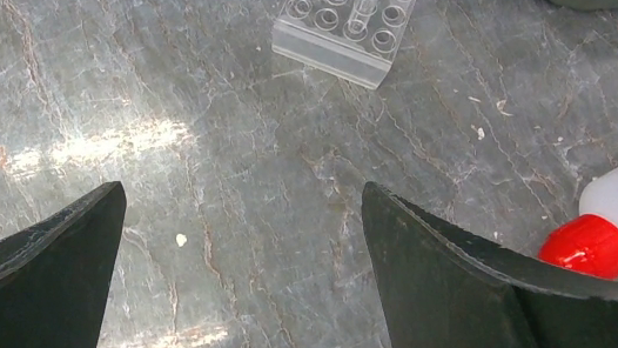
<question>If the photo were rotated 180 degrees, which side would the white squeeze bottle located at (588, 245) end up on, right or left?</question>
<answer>left</answer>
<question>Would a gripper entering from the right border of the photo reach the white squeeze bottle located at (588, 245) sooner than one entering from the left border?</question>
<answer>yes</answer>
